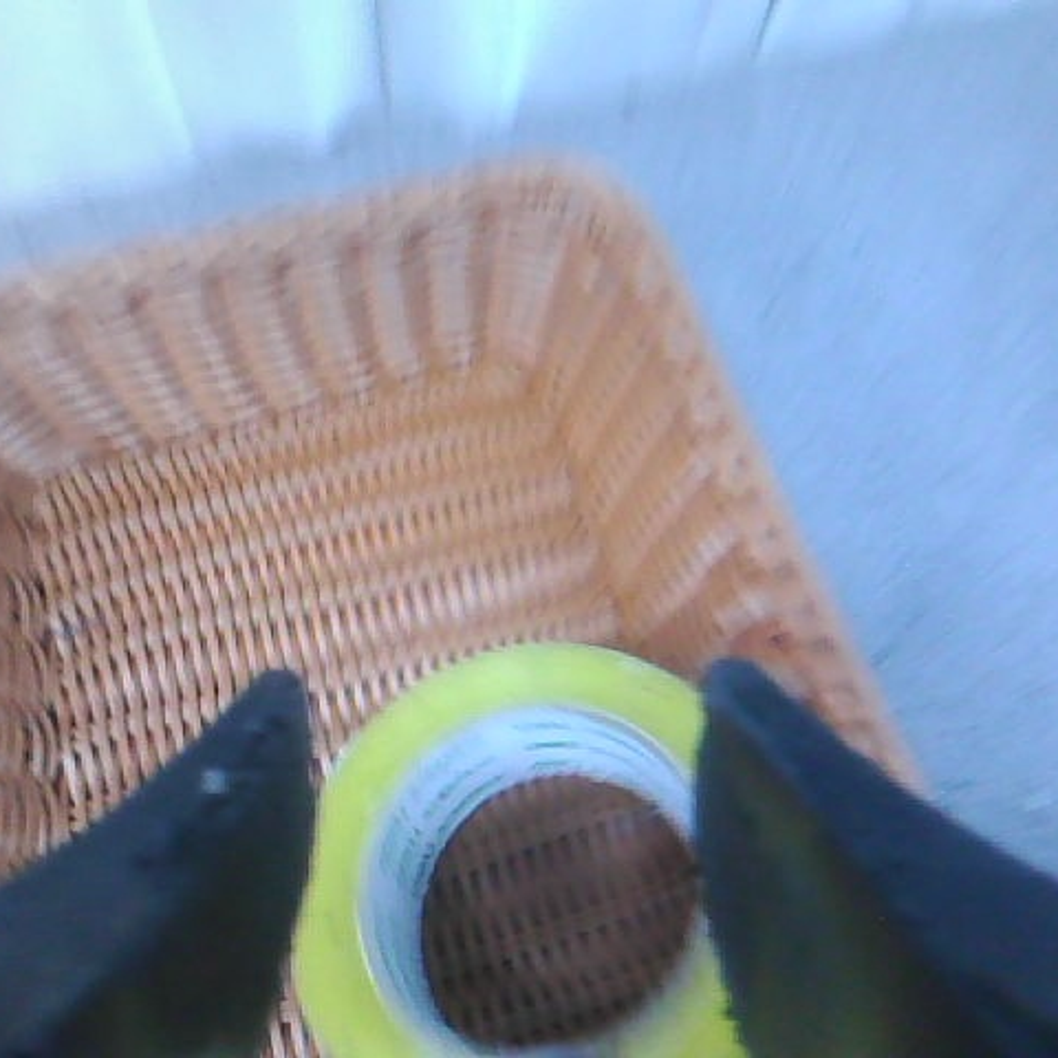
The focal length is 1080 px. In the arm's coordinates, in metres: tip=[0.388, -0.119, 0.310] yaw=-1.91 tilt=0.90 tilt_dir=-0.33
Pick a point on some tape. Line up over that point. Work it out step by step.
Tape: at (514, 871)
Where the gripper would land: (479, 992)
Gap right in the picture ~ 0.008 m
Gap up in the picture ~ 0.028 m
Picture right, in the arm's axes = (cos(yaw), sin(yaw)) = (cos(-1.91), sin(-1.91)) = (-0.333, -0.943)
Picture up, in the arm's axes = (-sin(yaw), cos(yaw)) = (0.943, -0.333)
Move = gap right * picture right + gap up * picture up = 0.008 * (-0.333, -0.943) + 0.028 * (0.943, -0.333) = (0.024, -0.017) m
Target = tip + move = (0.388, -0.119) + (0.024, -0.017) = (0.412, -0.136) m
Length of the move = sqrt(0.024**2 + (-0.017)**2) = 0.029 m
Lined up before moving (within 0.02 m)? 0.029 >= 0.02, so no
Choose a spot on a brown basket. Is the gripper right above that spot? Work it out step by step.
Brown basket: at (325, 483)
Where the gripper would land: (479, 992)
Gap right in the picture ~ -0.054 m
Gap up in the picture ~ 0.146 m
Picture right, in the arm's axes = (cos(yaw), sin(yaw)) = (cos(-1.91), sin(-1.91)) = (-0.333, -0.943)
Picture up, in the arm's axes = (-sin(yaw), cos(yaw)) = (0.943, -0.333)
Move = gap right * picture right + gap up * picture up = -0.054 * (-0.333, -0.943) + 0.146 * (0.943, -0.333) = (0.156, 0.002) m
Target = tip + move = (0.388, -0.119) + (0.156, 0.002) = (0.544, -0.117) m
Length of the move = sqrt(0.156**2 + 0.002**2) = 0.156 m
Lined up (within 0.02 m)? 0.156 >= 0.02, so no
